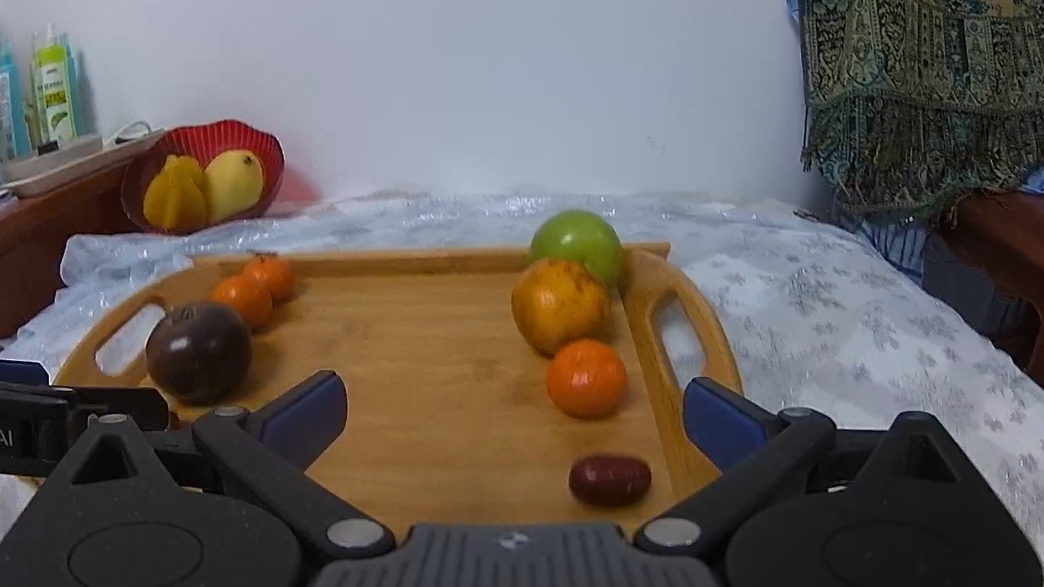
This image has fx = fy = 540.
To drop the dark purple tomato seen at (199, 352) out of the shot soonest, which way should the camera pan, right or left?
right
If this photo were rotated 90 degrees counterclockwise, would the tangerine seen at (587, 378) end up above or below the dark purple tomato seen at (199, 352)?
above
